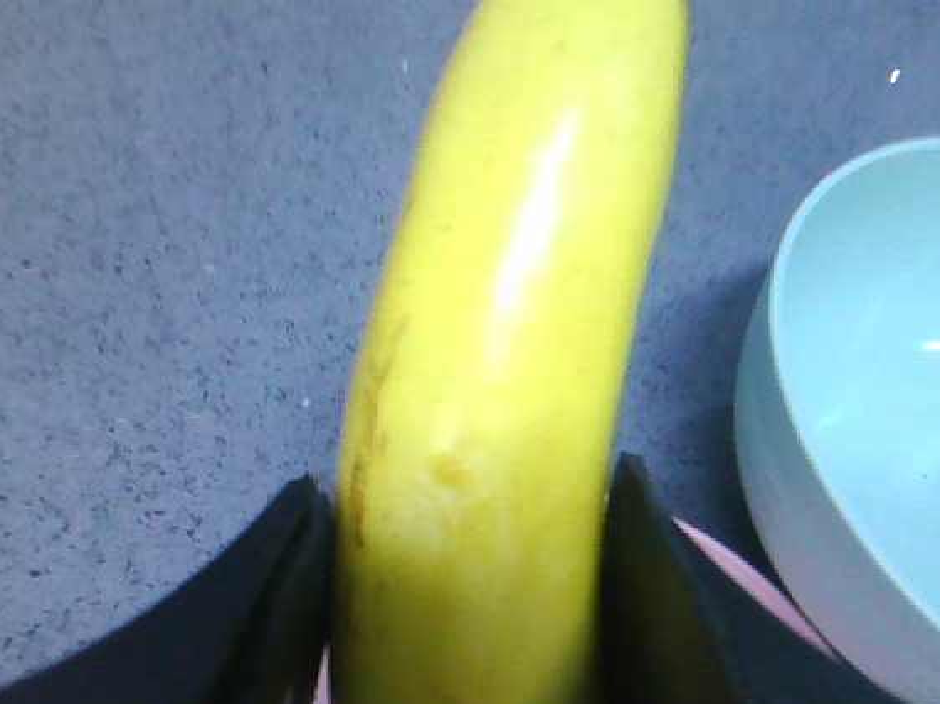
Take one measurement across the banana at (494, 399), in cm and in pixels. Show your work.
Actual size ≈ 3.5 cm
Endpoints: (353, 382), (616, 415)
Size in the image = √((616 - 353)² + (415 - 382)²) = 265 px
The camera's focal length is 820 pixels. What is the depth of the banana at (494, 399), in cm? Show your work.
Distance from the camera = focal length × actual size / size in the image = 820 × 3.5 / 265 = 10.8 cm
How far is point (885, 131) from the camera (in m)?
0.437
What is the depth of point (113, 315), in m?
0.299
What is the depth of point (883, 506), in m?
0.303
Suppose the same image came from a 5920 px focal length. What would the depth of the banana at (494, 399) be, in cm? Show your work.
Distance from the camera = focal length × actual size / size in the image = 5920 × 3.5 / 265 = 78.2 cm
